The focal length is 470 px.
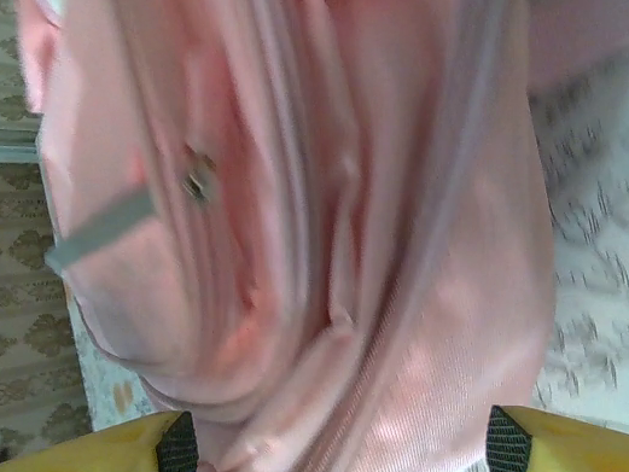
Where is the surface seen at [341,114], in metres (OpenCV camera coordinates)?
(0.007, -0.032, 0.127)

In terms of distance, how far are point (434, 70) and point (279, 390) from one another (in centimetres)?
9.9

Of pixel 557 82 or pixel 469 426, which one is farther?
pixel 557 82

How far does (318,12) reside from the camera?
0.123 m

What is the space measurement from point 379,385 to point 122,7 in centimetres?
12.5

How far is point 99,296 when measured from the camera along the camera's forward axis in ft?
0.551

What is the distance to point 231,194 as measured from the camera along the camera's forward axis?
0.443ft

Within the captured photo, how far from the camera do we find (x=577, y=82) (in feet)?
0.532

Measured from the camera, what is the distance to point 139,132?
0.426 feet

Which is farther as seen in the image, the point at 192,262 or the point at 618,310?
the point at 618,310

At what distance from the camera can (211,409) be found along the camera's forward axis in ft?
0.492

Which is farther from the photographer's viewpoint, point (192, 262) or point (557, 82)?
point (557, 82)

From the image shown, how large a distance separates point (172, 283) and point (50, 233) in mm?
769

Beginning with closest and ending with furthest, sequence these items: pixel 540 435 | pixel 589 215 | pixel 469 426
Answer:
1. pixel 540 435
2. pixel 469 426
3. pixel 589 215

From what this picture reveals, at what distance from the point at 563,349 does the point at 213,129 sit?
0.147 m

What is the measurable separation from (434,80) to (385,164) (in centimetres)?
2.5

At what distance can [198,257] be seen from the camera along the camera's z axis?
0.440ft

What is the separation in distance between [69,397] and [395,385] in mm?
745

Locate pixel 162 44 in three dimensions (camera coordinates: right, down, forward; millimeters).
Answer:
(-42, -53, 132)

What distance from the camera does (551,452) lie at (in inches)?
2.64

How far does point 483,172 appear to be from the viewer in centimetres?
12.6

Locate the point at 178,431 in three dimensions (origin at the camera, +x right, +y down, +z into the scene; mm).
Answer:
(-25, 35, 85)

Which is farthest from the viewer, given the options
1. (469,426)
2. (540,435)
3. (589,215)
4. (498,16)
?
(589,215)
